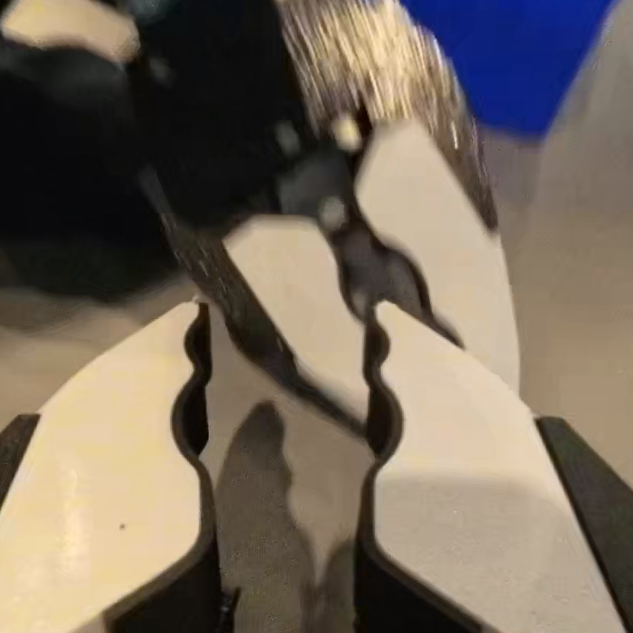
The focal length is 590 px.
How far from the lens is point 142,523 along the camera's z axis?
71 millimetres

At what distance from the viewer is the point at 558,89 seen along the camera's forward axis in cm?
32.9

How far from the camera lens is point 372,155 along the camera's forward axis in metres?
0.17

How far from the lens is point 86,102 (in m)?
0.24

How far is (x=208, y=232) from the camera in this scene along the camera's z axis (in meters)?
0.18

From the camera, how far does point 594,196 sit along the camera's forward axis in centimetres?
32.8

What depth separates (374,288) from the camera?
0.857 ft
